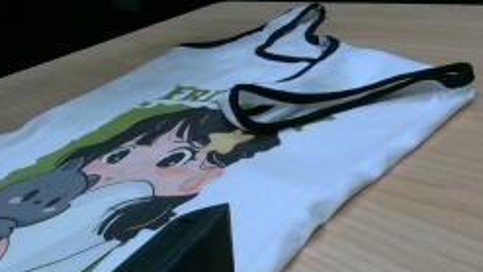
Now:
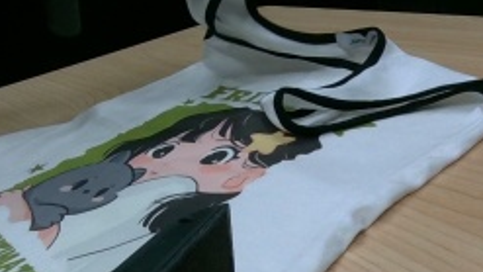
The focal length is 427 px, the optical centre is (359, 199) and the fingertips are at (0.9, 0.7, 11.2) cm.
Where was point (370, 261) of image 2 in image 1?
[329, 255]
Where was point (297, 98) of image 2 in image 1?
[253, 94]
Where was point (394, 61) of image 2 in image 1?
[350, 53]
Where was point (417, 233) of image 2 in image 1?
[375, 225]
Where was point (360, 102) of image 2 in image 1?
[318, 95]
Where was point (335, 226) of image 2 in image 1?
[293, 222]
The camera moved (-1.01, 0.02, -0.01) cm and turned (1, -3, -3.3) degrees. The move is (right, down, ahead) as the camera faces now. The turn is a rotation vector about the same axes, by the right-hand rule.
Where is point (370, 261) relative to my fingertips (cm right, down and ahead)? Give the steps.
In image 1: (329, 255)
Lens distortion: small
Without the rotation = (329, 255) rotated by (-1, 3, 3.3) degrees = (348, 261)
Shift in x = 348 - 370 = -22 px
Pixels from centre = 348 - 359 = -11 px
Depth = (focal length · move right - pixels from centre · move ahead) / shift = (427 · (-1.01) - (-11) · (-0.01)) / (-22) = (-431.27 - 0.11) / (-22) = -431.38 / (-22) = 19.6 cm
Right of the camera = (x - centre x) · depth / focal length = (370 - 359) · 19.6 / 427 = 0.5 cm
Down from the camera = (y - centre y) · depth / focal length = (261 - 199) · 19.6 / 427 = 2.8 cm
From the fingertips = (right, down, depth) - fingertips = (0.5, 2.8, 19.6) - (0.9, 0.7, 11.2) = (-0.4, 2.1, 8.4) cm
Between the fingers? no
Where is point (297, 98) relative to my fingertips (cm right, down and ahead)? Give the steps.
In image 1: (253, 94)
Lens distortion: small, but the point shifts too little to triangulate reliably
Depth by eye ≈ 30.0 cm
Right of the camera = (x - centre x) · depth / focal length = (297 - 359) · 30.0 / 427 = -4.4 cm
Down from the camera = (y - centre y) · depth / focal length = (98 - 199) · 30.0 / 427 = -7.1 cm
From the fingertips = (right, down, depth) - fingertips = (-4.4, -7.1, 30.0) - (0.9, 0.7, 11.2) = (-5.3, -7.8, 18.8) cm
Between the fingers? no
